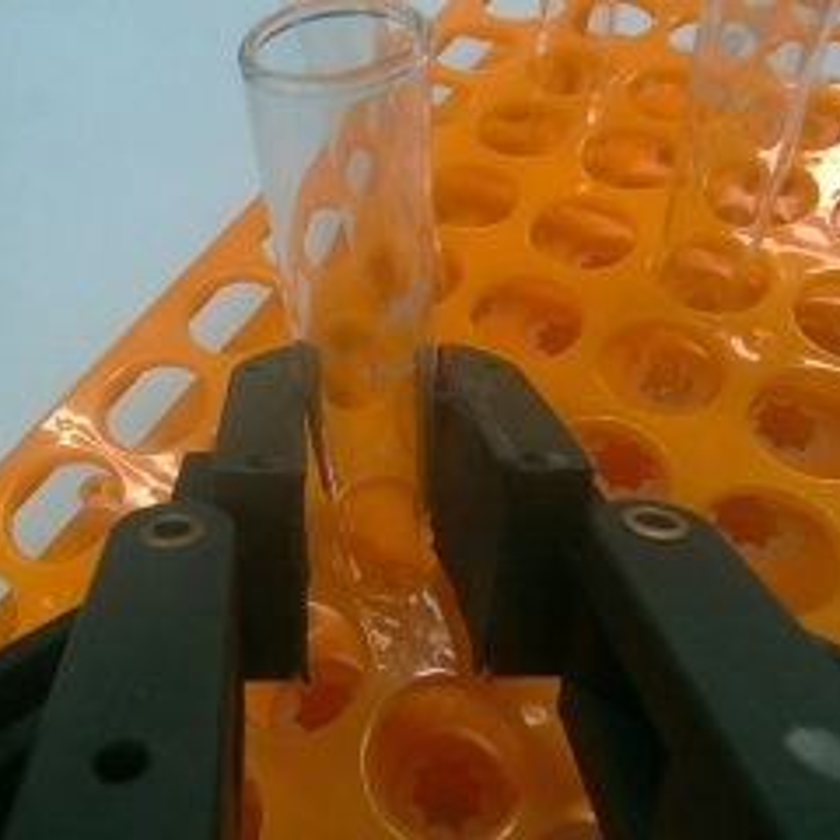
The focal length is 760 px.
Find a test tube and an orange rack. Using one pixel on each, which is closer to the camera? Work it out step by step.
Test tube: pixel (761, 36), depth: about 9.2 cm
Orange rack: pixel (771, 407), depth: about 11.3 cm
Compare the depths: 9.2 < 11.3
Closer to the camera: test tube
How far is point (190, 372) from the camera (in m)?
0.135
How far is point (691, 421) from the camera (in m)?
0.112
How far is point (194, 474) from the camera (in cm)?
9.0
